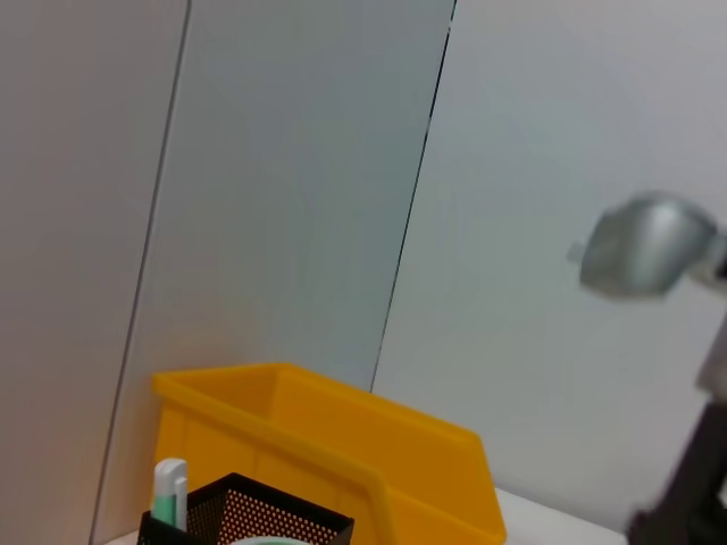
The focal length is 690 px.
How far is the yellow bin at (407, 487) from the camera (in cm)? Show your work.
Actual size: about 24.1 cm
Edges: (164, 400), (500, 515)
Apparent size = sqrt((500 - 164)^2 + (515 - 400)^2) = 355 px
Distance from the camera = focal length * actual size / apparent size = 690 * 24.1 / 355 = 46.8 cm
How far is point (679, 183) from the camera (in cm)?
69.0
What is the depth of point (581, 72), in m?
0.73
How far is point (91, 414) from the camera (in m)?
0.44
